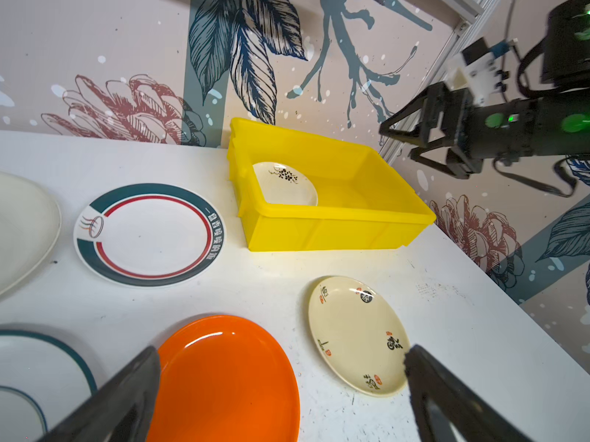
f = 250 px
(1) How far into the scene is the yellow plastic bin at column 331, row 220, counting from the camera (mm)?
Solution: ~389 mm
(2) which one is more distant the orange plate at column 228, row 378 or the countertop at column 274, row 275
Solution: the countertop
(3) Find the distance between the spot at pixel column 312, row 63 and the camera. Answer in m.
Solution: ~0.558 m
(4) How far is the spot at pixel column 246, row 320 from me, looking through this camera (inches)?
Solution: ~11.4 in
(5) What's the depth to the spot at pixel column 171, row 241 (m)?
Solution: ~0.338 m
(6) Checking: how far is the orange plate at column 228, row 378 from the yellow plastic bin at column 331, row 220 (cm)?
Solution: ~23.8 cm
